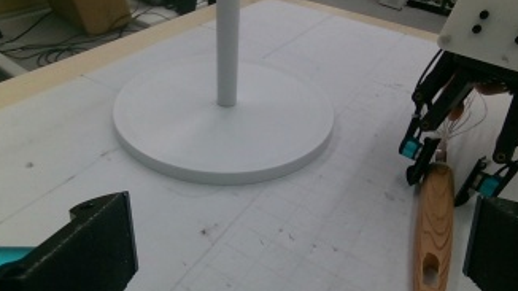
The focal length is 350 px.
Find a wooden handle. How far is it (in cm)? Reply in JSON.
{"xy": [437, 197], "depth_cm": 24.8}
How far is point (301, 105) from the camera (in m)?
0.344
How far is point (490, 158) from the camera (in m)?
0.322
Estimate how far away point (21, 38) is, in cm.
190.4
